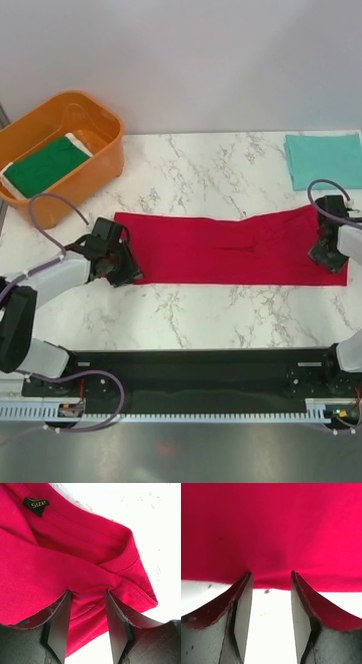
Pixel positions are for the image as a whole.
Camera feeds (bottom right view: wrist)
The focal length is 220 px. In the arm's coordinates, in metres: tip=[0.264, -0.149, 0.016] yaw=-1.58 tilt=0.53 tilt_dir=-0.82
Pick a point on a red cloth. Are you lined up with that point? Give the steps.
Red cloth: at (269, 489)
Spot straight below the gripper: (264, 571)
Error right in the image ≈ 0.003 m
Error up in the image ≈ 0.058 m
Image right, in the arm's axes = (cos(yaw), sin(yaw)) = (cos(-1.58), sin(-1.58)) = (-0.009, -1.000)
Image up, in the arm's axes = (-sin(yaw), cos(yaw)) = (1.000, -0.009)
Move = error right × image right + error up × image up = 0.003 × (-0.009, -1.000) + 0.058 × (1.000, -0.009) = (0.058, -0.004) m
Target = tip + move = (0.264, -0.149) + (0.058, -0.004) = (0.322, -0.153) m
Length of the move = √(0.058² + (-0.004)²) = 0.058 m
Lined up (within 0.02 m)? 0.058 ≥ 0.02, so no
